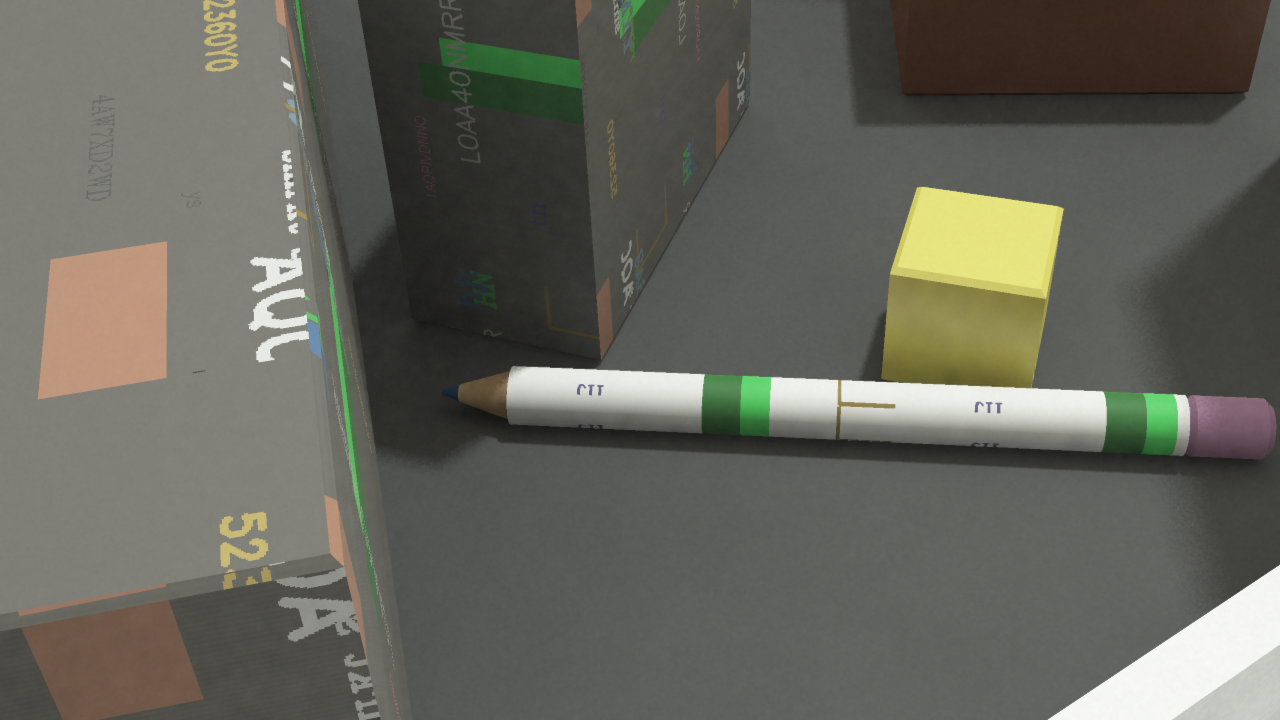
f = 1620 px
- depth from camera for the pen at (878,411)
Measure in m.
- 0.216 metres
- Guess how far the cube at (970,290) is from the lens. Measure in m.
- 0.215 metres
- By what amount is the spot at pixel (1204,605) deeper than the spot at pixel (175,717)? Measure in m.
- 0.077 metres
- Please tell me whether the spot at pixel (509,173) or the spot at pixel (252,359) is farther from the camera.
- The spot at pixel (509,173)
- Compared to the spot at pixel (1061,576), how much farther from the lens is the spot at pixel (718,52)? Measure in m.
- 0.058 metres
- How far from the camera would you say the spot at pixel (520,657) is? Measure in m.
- 0.196 metres
